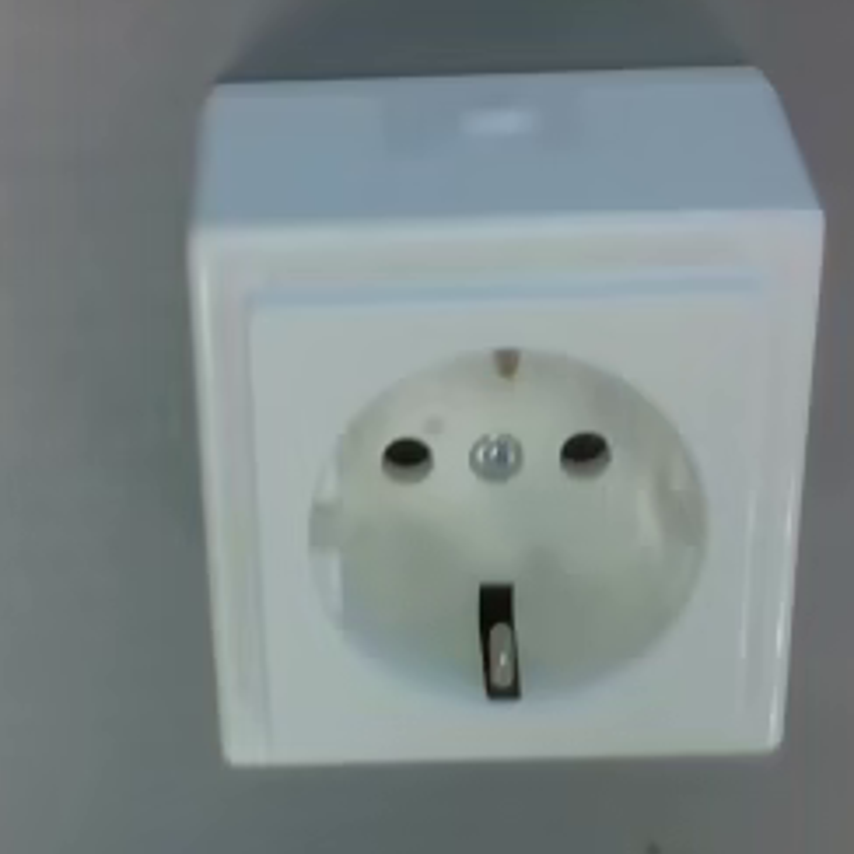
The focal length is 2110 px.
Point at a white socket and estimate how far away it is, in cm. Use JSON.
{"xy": [509, 306], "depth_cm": 20.1}
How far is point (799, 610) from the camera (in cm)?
27.4
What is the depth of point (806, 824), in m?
0.29
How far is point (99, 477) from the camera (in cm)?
26.5
